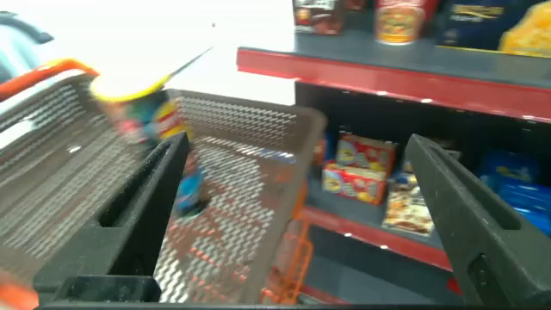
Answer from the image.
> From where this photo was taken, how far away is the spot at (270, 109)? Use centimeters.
Somewhere near 47.2 centimeters.
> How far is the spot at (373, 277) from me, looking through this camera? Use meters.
The depth is 0.976 meters.
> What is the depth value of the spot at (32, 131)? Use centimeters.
Roughly 50.9 centimeters from the viewpoint.
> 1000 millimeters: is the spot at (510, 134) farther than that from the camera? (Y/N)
N
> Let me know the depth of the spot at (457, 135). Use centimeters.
About 69.3 centimeters.
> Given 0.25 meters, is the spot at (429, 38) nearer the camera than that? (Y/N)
N
